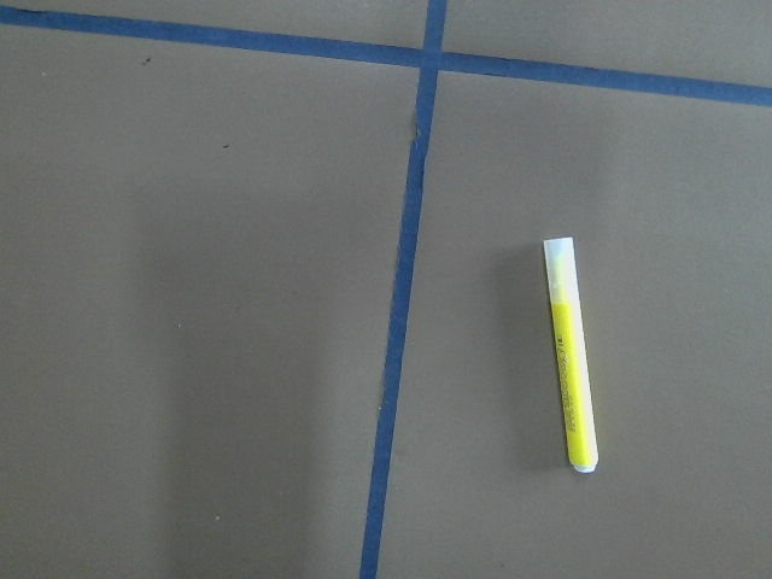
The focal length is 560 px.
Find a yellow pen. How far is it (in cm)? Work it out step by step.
Position in the image: (569, 363)
Endpoints: (557, 239), (584, 472)
Size in the image = √((584 − 557)² + (472 − 239)²) = 235 px
True size ≈ 13.4 cm
Depth = focal length × true size ÷ size in the image = 560 × 13.4 ÷ 235 = 31.9 cm
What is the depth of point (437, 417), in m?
0.33
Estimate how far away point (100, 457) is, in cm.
33.1
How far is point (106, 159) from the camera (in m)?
0.32
